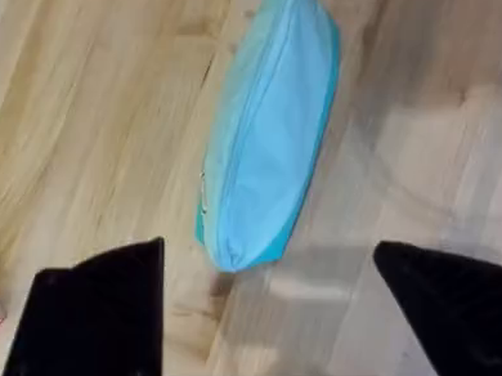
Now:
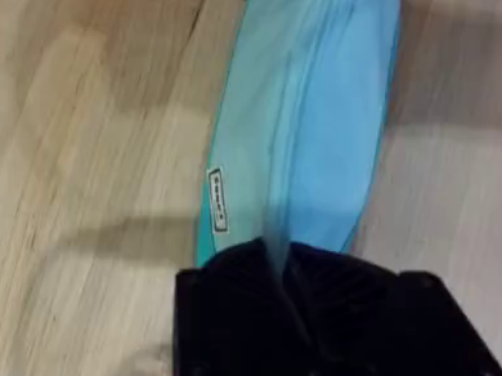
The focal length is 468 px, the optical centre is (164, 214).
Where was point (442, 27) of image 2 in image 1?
[379, 68]
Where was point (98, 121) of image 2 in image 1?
[141, 144]
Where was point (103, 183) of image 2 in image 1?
[142, 184]
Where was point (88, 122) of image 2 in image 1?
[135, 145]
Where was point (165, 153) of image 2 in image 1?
[181, 164]
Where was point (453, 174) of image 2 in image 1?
[379, 176]
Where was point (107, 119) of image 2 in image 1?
[147, 142]
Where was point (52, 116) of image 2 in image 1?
[114, 141]
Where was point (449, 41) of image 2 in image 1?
[384, 78]
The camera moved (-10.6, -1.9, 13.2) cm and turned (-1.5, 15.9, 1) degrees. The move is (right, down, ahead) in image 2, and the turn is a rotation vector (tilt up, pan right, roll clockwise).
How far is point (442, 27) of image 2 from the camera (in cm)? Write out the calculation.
Same point in image 1: (379, 68)
Lens distortion: small
With the camera's turn undone = (379, 68) rotated by (1.5, -15.9, -1) degrees = (235, 64)
Parallax in x = 235 - 442 = -207 px
Pixels from centre = 235 - 164 = 71 px
Depth = (focal length · move right - pixels from centre · move ahead) / parallax = (468 · (-10.6) - 71 · 13.2) / (-207) = (-4960.8 - 937.2) / (-207) = -5898 / (-207) = 28.5 cm
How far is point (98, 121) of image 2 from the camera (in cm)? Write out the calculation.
Same point in image 1: (141, 144)
Lens distortion: small
With the camera's turn undone = (141, 144) rotated by (1.5, -15.9, -1) degrees = (4, 129)
Parallax in x = 4 - 98 = -94 px
Pixels from centre = 4 - 164 = -160 px
Depth = (focal length · move right - pixels from centre · move ahead) / parallax = (468 · (-10.6) - (-160) · 13.2) / (-94) = (-4960.8 - (-2112)) / (-94) = -2848.8 / (-94) = 30.3 cm
